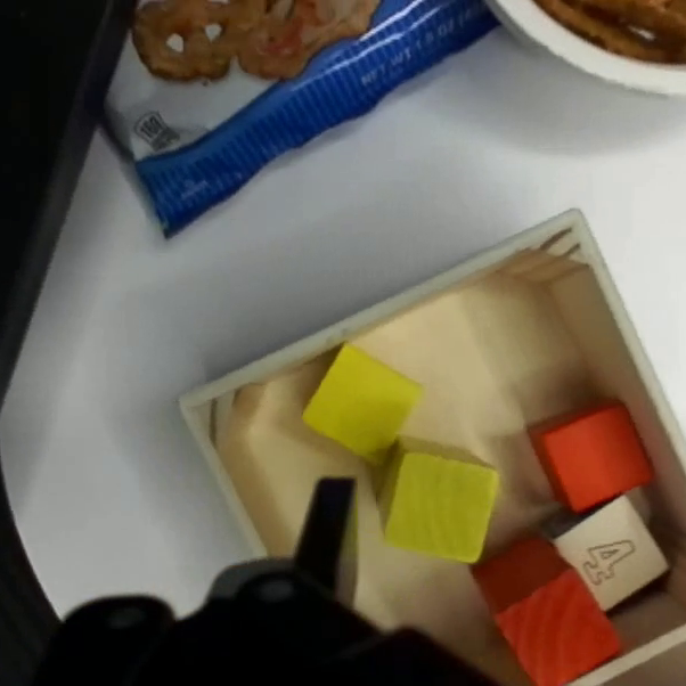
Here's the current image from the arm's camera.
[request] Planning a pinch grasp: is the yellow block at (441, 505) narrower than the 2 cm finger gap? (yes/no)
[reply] no
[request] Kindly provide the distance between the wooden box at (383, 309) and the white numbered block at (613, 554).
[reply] 11.3 cm
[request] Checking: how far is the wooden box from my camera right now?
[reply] 24.7 cm
